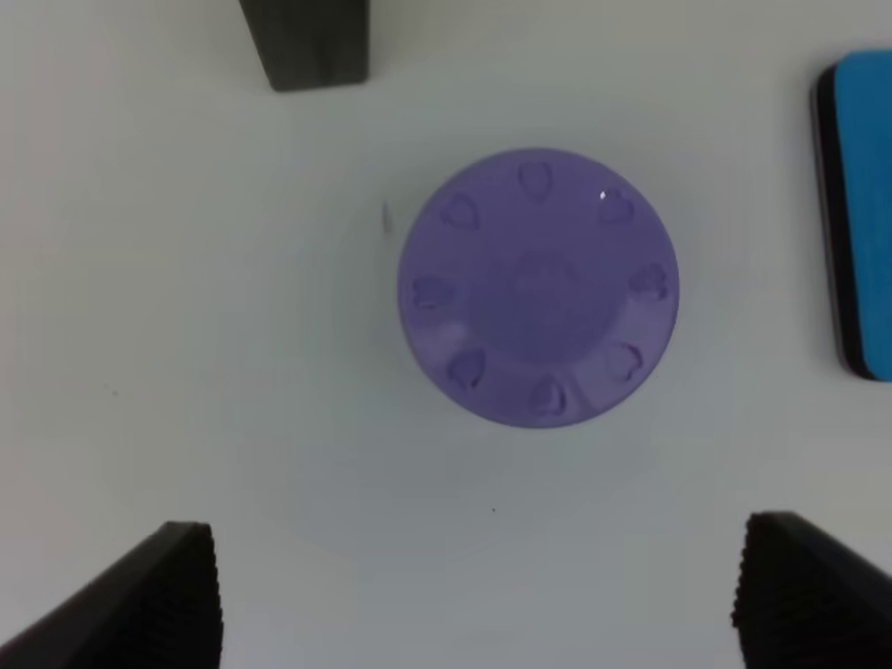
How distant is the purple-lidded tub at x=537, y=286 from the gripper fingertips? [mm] ~109 mm.
